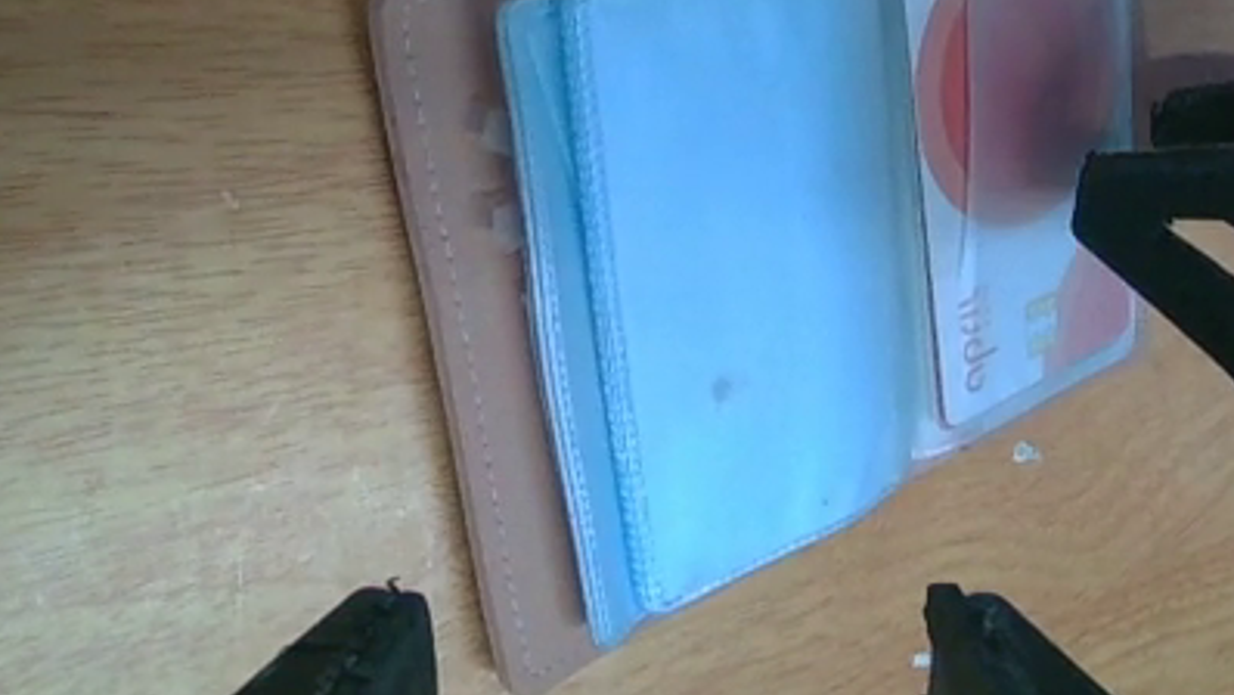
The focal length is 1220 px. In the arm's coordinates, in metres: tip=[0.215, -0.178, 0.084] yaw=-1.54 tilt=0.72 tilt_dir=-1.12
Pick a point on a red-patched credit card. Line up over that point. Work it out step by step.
Red-patched credit card: at (1021, 32)
Spot straight below the gripper: (307, 406)
Gap right in the image ≈ 0.126 m
Gap up in the image ≈ 0.046 m
Image right, in the arm's axes = (cos(yaw), sin(yaw)) = (cos(-1.54), sin(-1.54)) = (0.031, -1.000)
Image up, in the arm's axes = (-sin(yaw), cos(yaw)) = (1.000, 0.031)
Move = gap right × image right + gap up × image up = 0.126 × (0.031, -1.000) + 0.046 × (1.000, 0.031) = (0.050, -0.125) m
Goal = tip + move = (0.215, -0.178) + (0.050, -0.125) = (0.265, -0.303) m
Length of the move = √(0.050² + (-0.125)²) = 0.135 m
Lined up before moving (within 0.02 m)? 0.135 ≥ 0.02, so no
